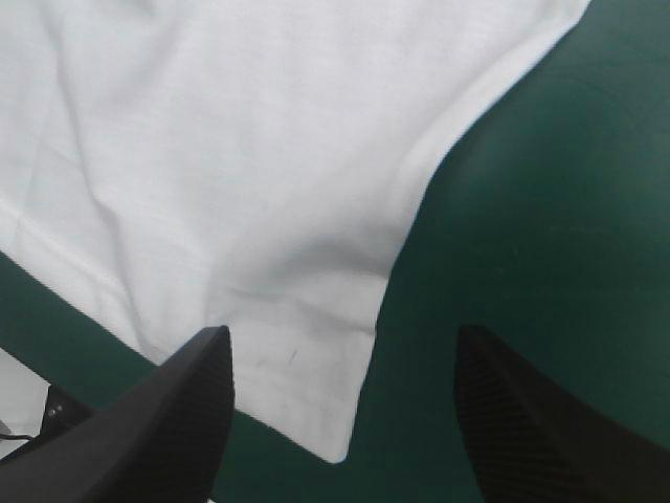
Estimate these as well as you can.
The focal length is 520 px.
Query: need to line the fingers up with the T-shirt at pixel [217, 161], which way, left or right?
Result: Left
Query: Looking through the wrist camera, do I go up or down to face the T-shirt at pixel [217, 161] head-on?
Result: Up
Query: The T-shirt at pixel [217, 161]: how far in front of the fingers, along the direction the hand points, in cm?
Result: 7.0 centimetres
